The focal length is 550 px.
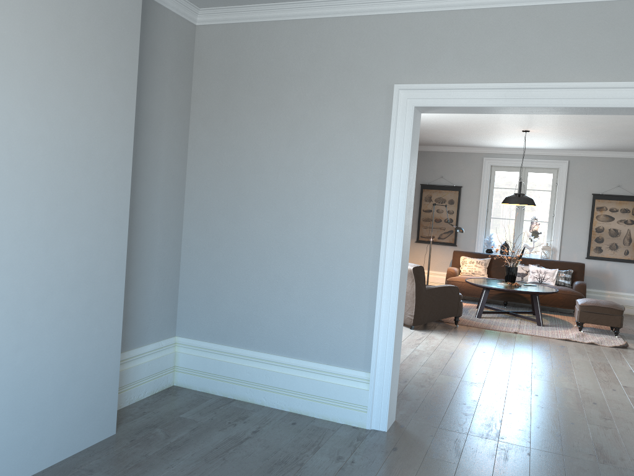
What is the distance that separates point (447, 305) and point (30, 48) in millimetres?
5601

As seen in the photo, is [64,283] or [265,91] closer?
[64,283]

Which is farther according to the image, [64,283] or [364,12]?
[364,12]

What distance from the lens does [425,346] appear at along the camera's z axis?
232 inches

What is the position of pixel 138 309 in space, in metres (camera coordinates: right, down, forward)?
(-1.20, 0.51, 3.70)

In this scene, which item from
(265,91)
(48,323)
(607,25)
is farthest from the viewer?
(265,91)

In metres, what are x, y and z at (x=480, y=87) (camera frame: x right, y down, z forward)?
(0.97, -0.87, 3.24)

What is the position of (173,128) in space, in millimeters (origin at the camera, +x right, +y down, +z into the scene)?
(-1012, -746, 3875)

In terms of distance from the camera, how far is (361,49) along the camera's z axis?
3.55 m

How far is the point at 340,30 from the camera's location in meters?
3.60

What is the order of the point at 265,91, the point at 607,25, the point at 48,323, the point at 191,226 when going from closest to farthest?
1. the point at 48,323
2. the point at 607,25
3. the point at 265,91
4. the point at 191,226

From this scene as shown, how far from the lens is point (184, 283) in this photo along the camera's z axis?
408 centimetres

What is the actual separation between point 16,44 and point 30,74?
13 centimetres

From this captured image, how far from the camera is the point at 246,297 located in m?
3.89

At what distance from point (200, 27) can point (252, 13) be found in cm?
45

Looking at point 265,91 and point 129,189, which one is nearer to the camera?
point 129,189

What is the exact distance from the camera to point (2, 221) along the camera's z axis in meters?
2.38

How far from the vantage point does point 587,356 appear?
6015 millimetres

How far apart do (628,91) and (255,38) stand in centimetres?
236

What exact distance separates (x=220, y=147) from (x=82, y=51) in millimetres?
1359

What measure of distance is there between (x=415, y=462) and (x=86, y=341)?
6.32 feet

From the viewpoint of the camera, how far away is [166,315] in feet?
13.1

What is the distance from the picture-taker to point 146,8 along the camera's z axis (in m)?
3.51
